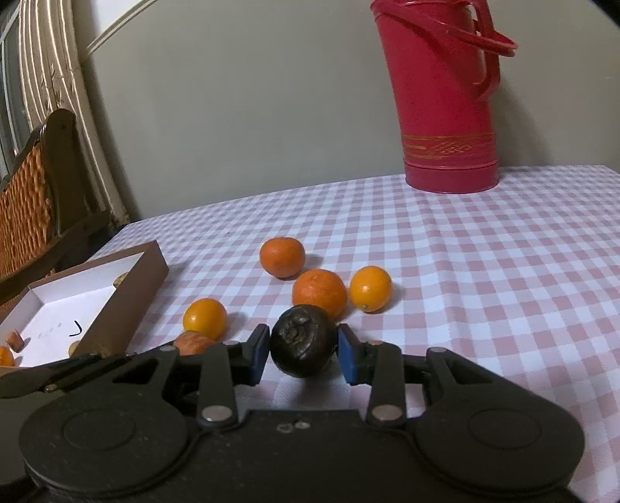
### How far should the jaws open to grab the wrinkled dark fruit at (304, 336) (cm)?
roughly 3.1 cm

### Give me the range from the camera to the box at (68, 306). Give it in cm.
roughly 32.3 cm

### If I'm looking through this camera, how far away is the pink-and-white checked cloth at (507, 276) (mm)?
roughly 186 mm

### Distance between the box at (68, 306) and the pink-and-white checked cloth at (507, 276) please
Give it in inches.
roughly 21.0 in

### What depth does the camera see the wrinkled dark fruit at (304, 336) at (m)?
roughly 0.131 m

